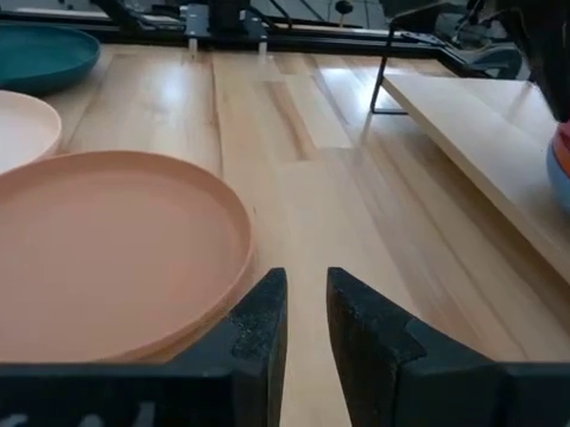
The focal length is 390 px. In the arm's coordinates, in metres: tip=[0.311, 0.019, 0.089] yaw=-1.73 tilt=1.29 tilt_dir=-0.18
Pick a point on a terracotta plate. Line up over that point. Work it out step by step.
Terracotta plate: pixel (75, 256)
Going straight down, the gripper lands: below the image
Gap right in the image: about -0.127 m
Gap up in the image: about 0.100 m
Image right, in the arm's axes = (cos(yaw), sin(yaw)) = (cos(-1.73), sin(-1.73)) = (-0.159, -0.987)
Image up, in the arm's axes = (-sin(yaw), cos(yaw)) = (0.987, -0.159)
Move = gap right * image right + gap up * image up = -0.127 * (-0.159, -0.987) + 0.100 * (0.987, -0.159) = (0.119, 0.109) m
Goal = tip + move = (0.311, 0.019) + (0.119, 0.109) = (0.430, 0.128) m
Length of the move = sqrt(0.119^2 + 0.109^2) = 0.161 m
Lined up before the move (within 0.02 m)? 0.161 >= 0.02, so no
